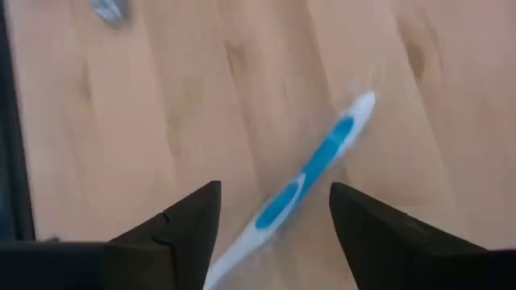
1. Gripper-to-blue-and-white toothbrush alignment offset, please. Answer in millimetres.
Left: 1 millimeter and down: 17 millimeters.
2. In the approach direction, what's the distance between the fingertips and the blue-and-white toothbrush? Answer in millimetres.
9 millimeters.
